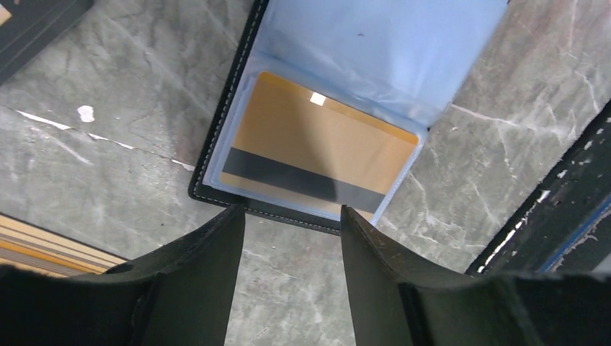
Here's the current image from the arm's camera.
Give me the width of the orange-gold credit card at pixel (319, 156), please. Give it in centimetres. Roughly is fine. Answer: 5 centimeters
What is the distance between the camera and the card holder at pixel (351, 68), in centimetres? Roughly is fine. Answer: 13 centimeters
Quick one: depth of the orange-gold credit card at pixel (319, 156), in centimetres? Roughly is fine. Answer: 15 centimeters
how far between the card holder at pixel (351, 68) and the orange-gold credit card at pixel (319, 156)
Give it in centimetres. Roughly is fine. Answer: 4 centimeters
